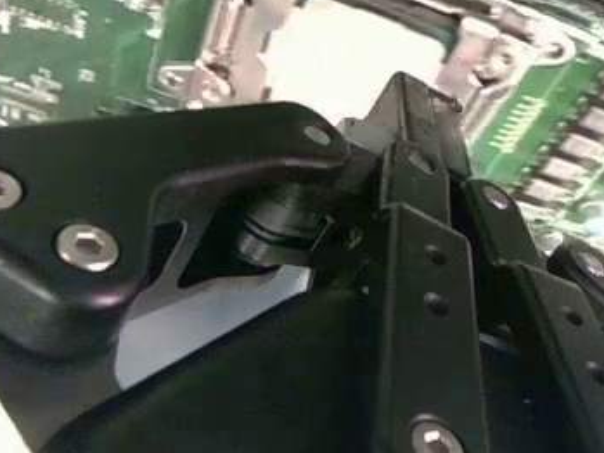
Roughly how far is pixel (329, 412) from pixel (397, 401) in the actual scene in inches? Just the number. 0.4
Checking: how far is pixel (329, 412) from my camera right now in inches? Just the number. 2.9
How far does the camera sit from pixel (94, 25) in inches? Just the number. 7.8
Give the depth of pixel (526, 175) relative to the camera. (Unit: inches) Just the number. 8.3
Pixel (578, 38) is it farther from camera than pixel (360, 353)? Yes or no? yes
